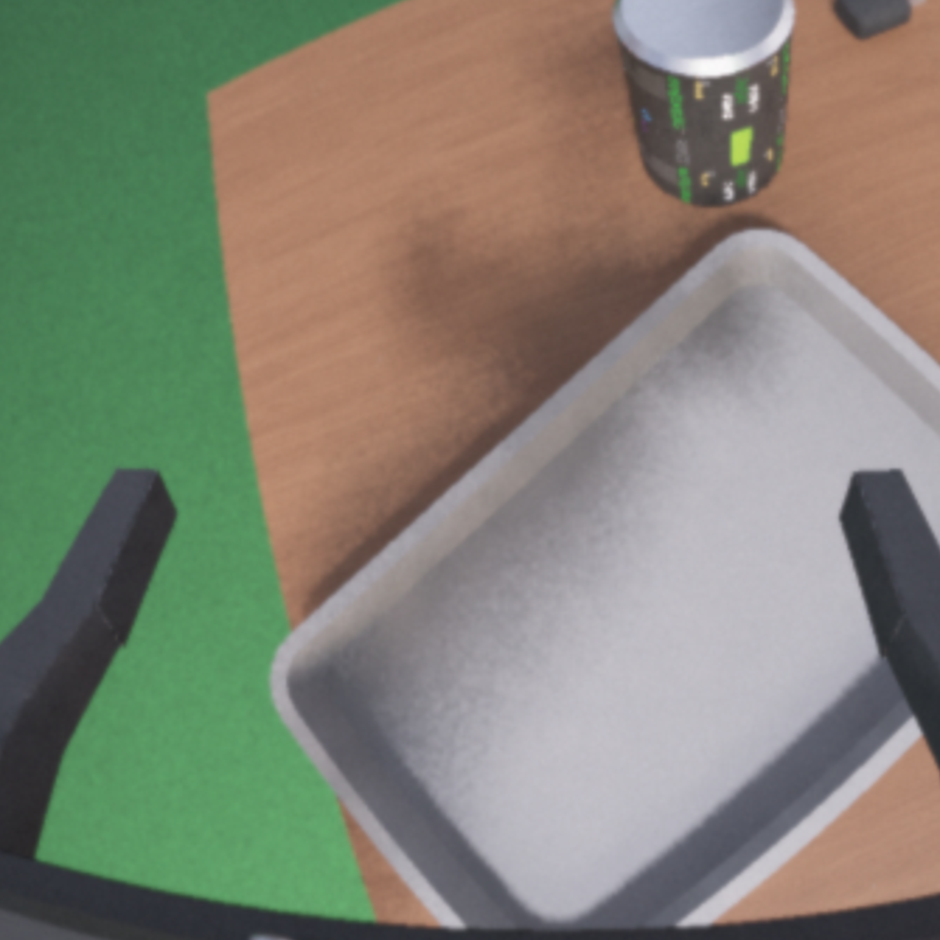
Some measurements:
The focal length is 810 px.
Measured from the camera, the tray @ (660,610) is 33 centimeters away.
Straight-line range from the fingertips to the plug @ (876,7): 39 centimeters.
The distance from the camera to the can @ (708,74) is 29 centimeters.
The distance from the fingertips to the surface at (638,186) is 31 centimeters.
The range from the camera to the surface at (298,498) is 38 centimeters.
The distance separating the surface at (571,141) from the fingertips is 33 centimeters.
